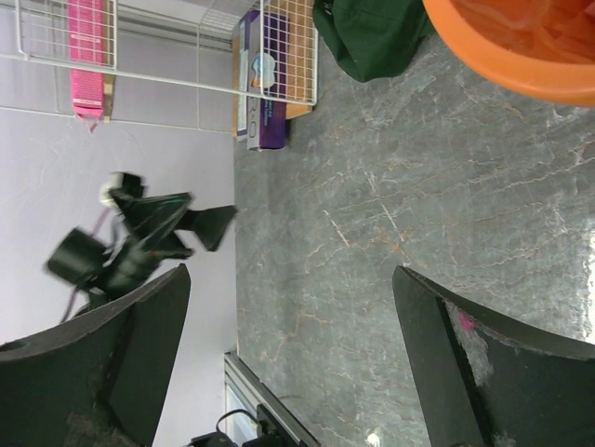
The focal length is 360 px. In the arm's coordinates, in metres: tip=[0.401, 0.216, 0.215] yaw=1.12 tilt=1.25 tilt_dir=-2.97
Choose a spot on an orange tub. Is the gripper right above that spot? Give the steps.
Orange tub: pixel (532, 47)
Going straight down, the gripper lands at: (546, 255)
Gap right in the picture ~ 0.072 m (measured in the arm's xy plane; from this camera angle, the point appears left of the landing spot)
Gap up in the picture ~ 0.073 m
Picture right, in the arm's axes = (cos(yaw), sin(yaw)) = (cos(1.12), sin(1.12)) = (0.436, 0.900)
Picture up, in the arm's axes = (-sin(yaw), cos(yaw)) = (-0.900, 0.436)
Move = gap right * picture right + gap up * picture up = 0.072 * (0.436, 0.900) + 0.073 * (-0.900, 0.436) = (-0.034, 0.097) m
Target = tip + move = (0.401, 0.216) + (-0.034, 0.097) = (0.367, 0.313) m
Distance to move = sqrt((-0.034)**2 + 0.097**2) = 0.103 m
Lined up (within 0.02 m)? 0.103 >= 0.02, so no
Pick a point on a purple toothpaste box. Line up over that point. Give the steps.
Purple toothpaste box: pixel (261, 116)
Going straight down, the gripper lands at: (546, 255)
Gap right in the picture ~ -0.342 m
Gap up in the picture ~ 0.182 m
Picture right, in the arm's axes = (cos(yaw), sin(yaw)) = (cos(1.12), sin(1.12)) = (0.436, 0.900)
Picture up, in the arm's axes = (-sin(yaw), cos(yaw)) = (-0.900, 0.436)
Move = gap right * picture right + gap up * picture up = -0.342 * (0.436, 0.900) + 0.182 * (-0.900, 0.436) = (-0.313, -0.228) m
Target = tip + move = (0.401, 0.216) + (-0.313, -0.228) = (0.088, -0.012) m
Distance to move = sqrt((-0.313)**2 + (-0.228)**2) = 0.387 m
Lined up already (within 0.02 m)? 0.387 >= 0.02, so no
